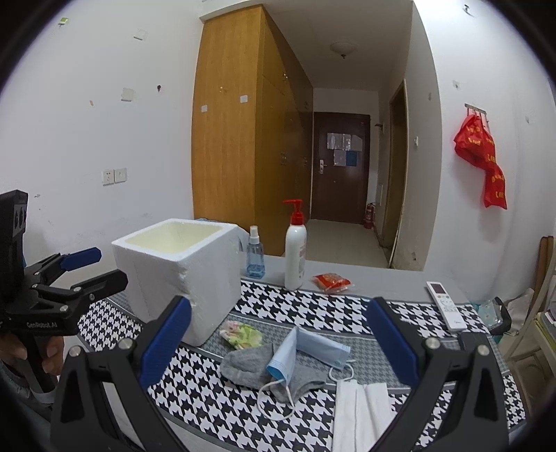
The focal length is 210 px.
Q1. Between the spot at (293, 80) and the spot at (268, 368), which is nearer the lens? Reply in plain English.
A1. Pretty sure it's the spot at (268, 368).

Q2. So how far is the spot at (287, 117) from the spot at (242, 115)? Reply in plain English.
A2. Best guess: 0.9 m.

Q3. What's the depth of the spot at (293, 234) in this frame? Reply in plain English.
A3. 0.4 m.

